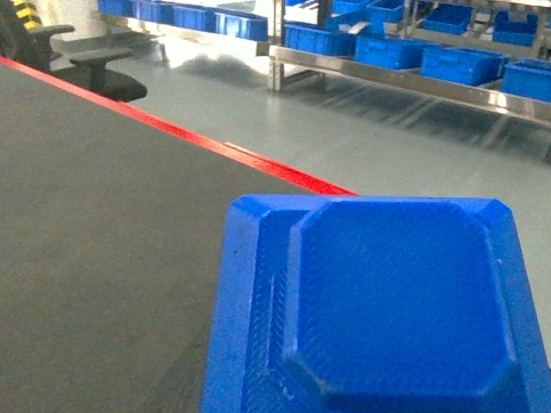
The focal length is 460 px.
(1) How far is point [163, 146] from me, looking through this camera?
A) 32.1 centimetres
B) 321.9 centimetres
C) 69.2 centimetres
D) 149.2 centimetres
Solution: C
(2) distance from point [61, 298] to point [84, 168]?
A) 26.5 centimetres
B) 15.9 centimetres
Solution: A
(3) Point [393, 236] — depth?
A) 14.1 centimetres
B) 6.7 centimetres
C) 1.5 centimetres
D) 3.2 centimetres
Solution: B
